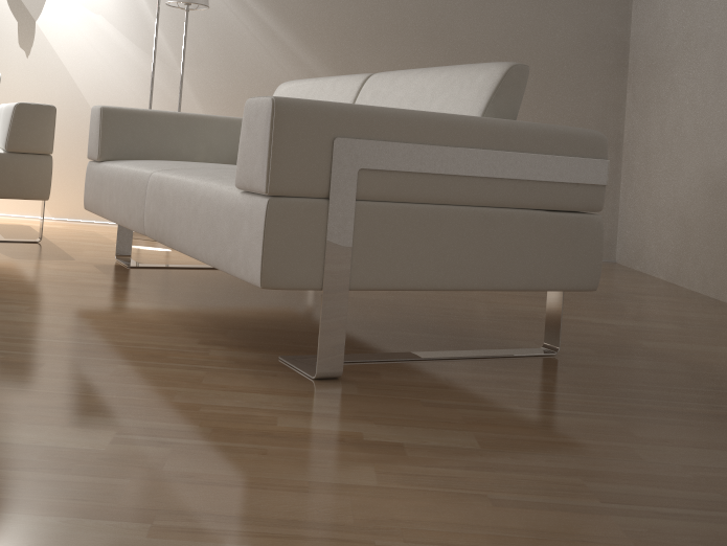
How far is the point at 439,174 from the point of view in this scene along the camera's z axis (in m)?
2.02

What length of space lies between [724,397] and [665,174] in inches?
95.8

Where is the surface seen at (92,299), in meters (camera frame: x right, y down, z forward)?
(-0.77, 0.08, 2.63)

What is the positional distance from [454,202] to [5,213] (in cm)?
345

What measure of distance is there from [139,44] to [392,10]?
1.37 meters

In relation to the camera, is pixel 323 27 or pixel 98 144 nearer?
pixel 98 144

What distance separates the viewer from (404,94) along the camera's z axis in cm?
261

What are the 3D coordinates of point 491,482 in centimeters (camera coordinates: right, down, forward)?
(19, 31, 145)

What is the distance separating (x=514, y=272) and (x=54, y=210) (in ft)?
10.9

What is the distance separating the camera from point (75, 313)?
2414 millimetres

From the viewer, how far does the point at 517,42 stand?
4.83 meters

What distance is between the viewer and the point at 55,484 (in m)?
1.27

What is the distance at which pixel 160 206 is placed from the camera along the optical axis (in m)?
2.46

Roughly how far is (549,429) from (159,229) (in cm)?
120

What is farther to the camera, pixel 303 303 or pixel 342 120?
pixel 303 303

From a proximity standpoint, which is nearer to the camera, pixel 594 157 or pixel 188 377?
pixel 188 377

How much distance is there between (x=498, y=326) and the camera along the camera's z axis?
2765 millimetres

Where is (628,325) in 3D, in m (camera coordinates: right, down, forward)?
(0.83, 0.16, 2.99)

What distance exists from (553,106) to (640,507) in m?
3.74

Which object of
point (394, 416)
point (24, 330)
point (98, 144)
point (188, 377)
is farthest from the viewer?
point (98, 144)

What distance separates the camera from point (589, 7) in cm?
483

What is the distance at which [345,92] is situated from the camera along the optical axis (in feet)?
9.67

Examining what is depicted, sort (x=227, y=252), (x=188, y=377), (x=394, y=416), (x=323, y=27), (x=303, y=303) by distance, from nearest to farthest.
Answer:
(x=394, y=416) → (x=188, y=377) → (x=227, y=252) → (x=303, y=303) → (x=323, y=27)
